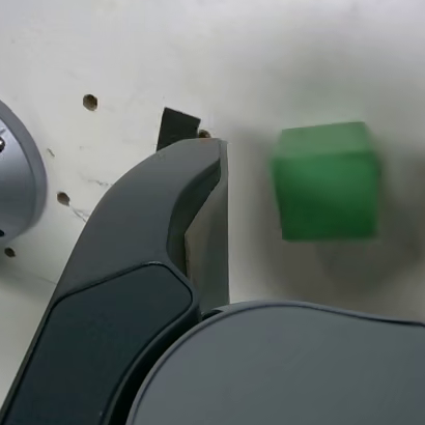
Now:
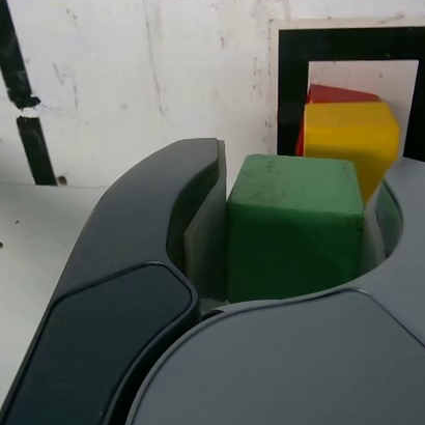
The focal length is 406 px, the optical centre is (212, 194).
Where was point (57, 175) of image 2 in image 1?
hidden
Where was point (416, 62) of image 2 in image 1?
out of view
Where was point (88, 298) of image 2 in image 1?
on the gripper
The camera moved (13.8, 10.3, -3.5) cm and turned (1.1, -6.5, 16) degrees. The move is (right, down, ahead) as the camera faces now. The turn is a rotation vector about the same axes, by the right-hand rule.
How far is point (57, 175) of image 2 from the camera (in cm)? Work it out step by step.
Match in image 1: hidden, so can't triangulate
Depth by eye ≈ 31.1 cm
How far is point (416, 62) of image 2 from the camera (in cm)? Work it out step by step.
Match in image 1: out of view, so can't triangulate
Depth by eye ≈ 22.2 cm
